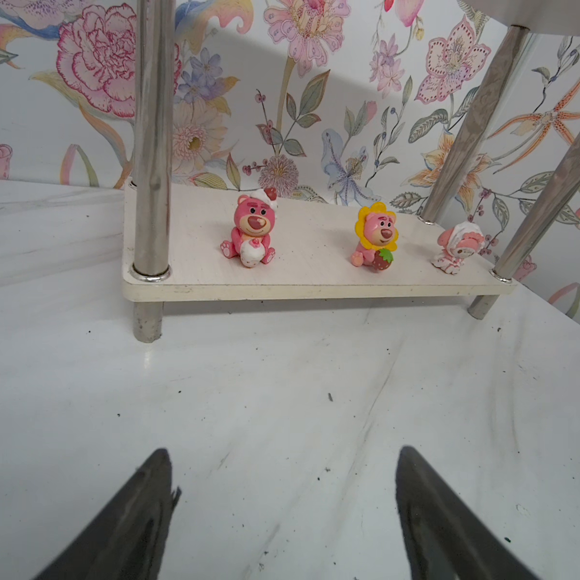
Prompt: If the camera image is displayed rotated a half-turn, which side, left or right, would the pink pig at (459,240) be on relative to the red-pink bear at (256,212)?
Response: left

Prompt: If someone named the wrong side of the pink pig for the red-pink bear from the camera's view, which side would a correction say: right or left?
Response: left

